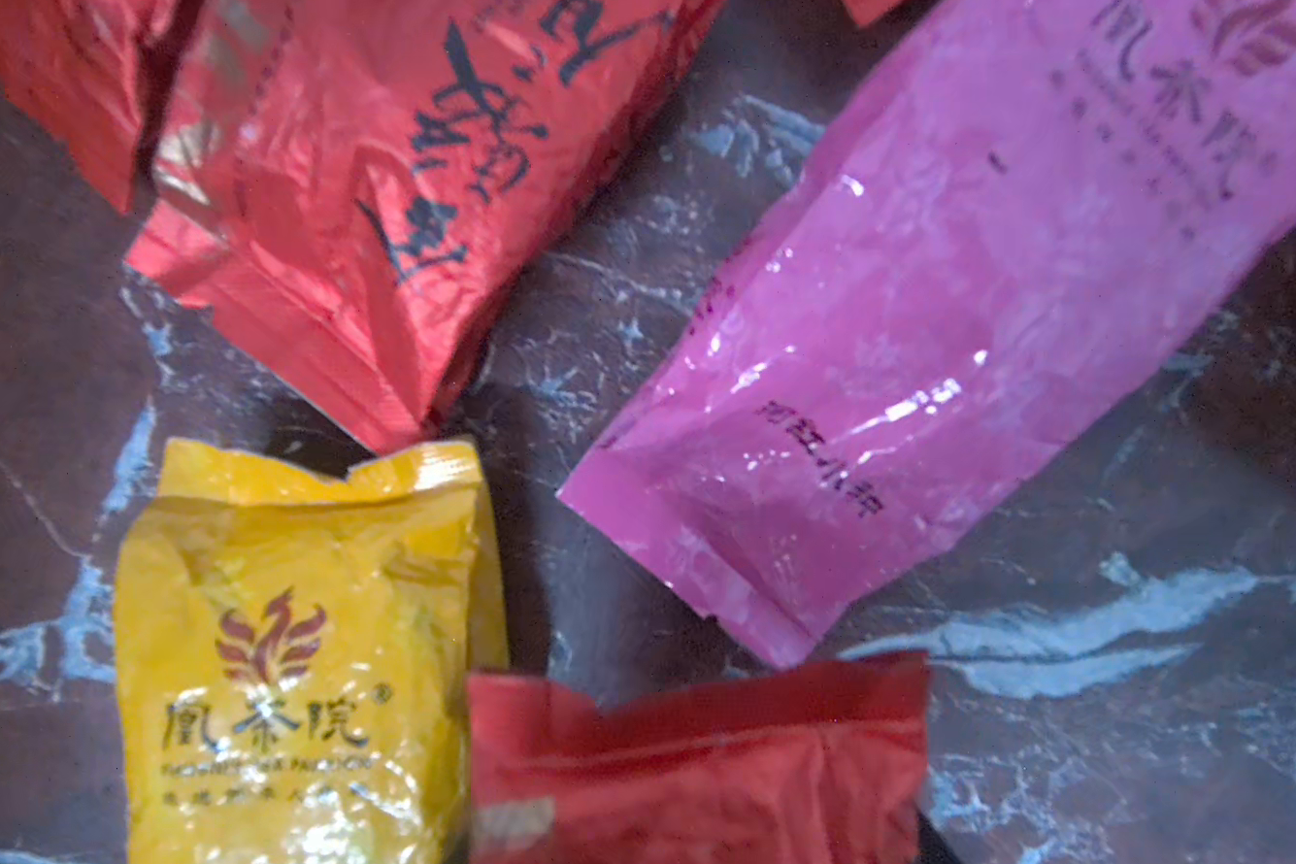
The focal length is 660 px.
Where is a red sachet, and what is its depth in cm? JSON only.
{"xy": [695, 833], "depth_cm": 7.0}
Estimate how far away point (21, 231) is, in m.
0.120
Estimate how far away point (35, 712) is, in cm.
13.0
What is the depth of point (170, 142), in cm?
9.4
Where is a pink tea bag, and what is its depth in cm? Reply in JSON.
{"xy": [1122, 109], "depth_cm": 8.3}
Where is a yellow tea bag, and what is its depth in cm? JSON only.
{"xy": [307, 598], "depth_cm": 10.2}
